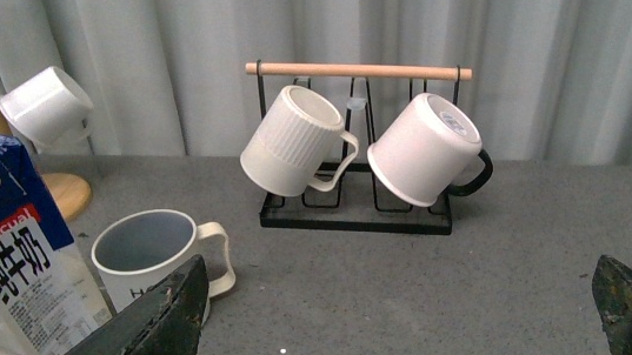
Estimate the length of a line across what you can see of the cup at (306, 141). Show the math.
Physical span ≈ 11.6 cm
Opposite edges: (273, 193), (331, 103)
Apparent span = √((331 - 273)² + (193 - 103)²) = 107 px
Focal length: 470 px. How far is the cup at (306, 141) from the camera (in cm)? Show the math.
Distance from the camera = focal length · physical span / apparent span = 470 · 11.6 / 107 = 51.0 cm
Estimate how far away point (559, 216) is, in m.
0.577
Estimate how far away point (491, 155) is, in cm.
72.3
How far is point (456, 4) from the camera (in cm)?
59.3
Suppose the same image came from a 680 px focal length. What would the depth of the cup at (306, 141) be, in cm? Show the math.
Distance from the camera = focal length · physical span / apparent span = 680 · 11.6 / 107 = 73.7 cm
